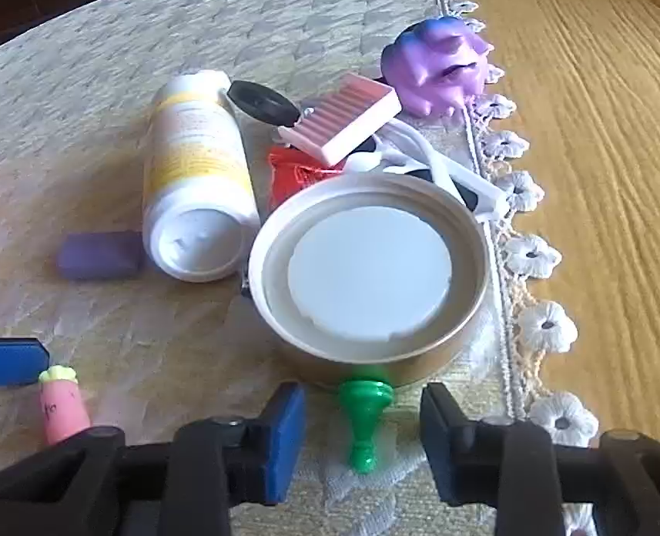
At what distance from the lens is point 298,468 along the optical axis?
0.541 feet

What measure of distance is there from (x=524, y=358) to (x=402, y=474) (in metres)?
0.053

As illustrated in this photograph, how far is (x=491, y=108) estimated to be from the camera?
0.893 ft

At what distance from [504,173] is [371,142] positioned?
0.058 metres

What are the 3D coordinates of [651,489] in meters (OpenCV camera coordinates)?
(0.043, 0.031, 0.066)

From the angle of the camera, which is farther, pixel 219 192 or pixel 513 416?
pixel 219 192

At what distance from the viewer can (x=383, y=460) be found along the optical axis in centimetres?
16.1

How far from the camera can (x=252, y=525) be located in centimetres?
15.5

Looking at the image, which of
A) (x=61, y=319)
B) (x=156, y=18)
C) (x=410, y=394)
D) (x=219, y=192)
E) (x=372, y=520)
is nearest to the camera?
(x=372, y=520)

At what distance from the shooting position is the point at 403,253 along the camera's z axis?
18.5 cm

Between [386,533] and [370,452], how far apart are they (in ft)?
0.080

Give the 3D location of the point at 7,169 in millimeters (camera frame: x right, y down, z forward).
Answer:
(-220, -66, 343)

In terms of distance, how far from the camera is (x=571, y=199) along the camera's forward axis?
220 mm

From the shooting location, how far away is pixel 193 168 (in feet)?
0.673

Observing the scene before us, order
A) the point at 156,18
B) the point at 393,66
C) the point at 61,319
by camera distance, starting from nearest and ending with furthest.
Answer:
the point at 61,319 → the point at 393,66 → the point at 156,18

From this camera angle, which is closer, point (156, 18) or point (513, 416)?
point (513, 416)

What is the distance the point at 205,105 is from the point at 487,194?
5.07 inches

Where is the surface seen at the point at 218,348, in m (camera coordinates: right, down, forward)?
(-0.040, 0.029, 0.203)

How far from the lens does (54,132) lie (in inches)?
14.28

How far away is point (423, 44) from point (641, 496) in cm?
22.3

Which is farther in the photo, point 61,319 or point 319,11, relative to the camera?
point 319,11

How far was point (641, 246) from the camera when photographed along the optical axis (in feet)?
0.639

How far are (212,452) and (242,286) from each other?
131 millimetres
